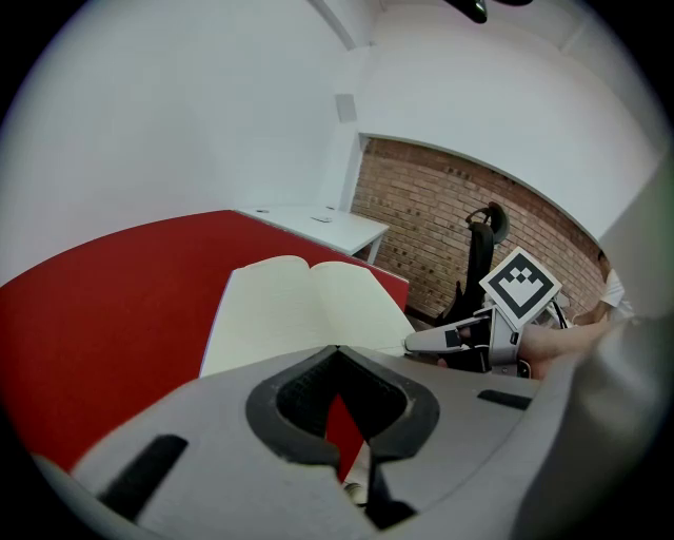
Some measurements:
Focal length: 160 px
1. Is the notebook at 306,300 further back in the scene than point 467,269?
no
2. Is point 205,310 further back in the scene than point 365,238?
no
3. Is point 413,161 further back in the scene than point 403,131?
yes
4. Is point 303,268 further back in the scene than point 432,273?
no
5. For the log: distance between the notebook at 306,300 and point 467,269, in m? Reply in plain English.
The segment joining the notebook at 306,300 and point 467,269 has a length of 1.476 m.
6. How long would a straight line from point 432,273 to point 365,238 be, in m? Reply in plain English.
Point 432,273 and point 365,238 are 0.994 m apart.
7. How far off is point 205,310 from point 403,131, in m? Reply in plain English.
Taking depth into account, point 403,131 and point 205,310 are 1.470 m apart.
